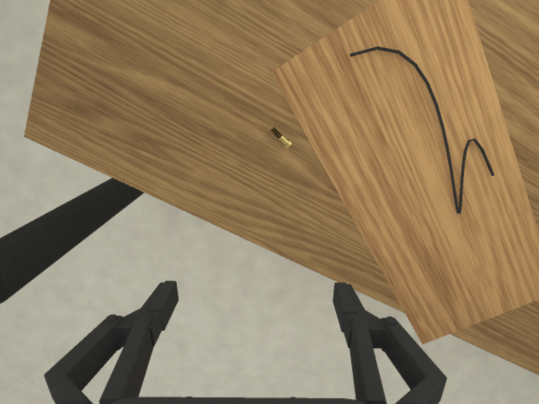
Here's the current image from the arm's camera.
Relative to the gripper, how far over to the left or right is the bolt?
a: right 21 millimeters
b: left 21 millimeters
a
Relative to the gripper, how far over to the left or right is pixel <482, 268>?
a: left 338 millimeters
b: right 338 millimeters
b
Relative to the gripper, how far over to the left or right is pixel <154, 107>?
a: right 143 millimeters
b: left 143 millimeters
b
Relative to the gripper, how far over to the left or right is pixel <467, 49>?
a: left 239 millimeters
b: right 239 millimeters
b
camera view, up or down, to get the fingers pointed at the bolt
a: up
b: down
a
Estimate how much forward motion is left before the fingertips draw even with pixel <154, 107>.
a: 246 millimeters
b: 427 millimeters
c: 142 millimeters
d: 739 millimeters
a
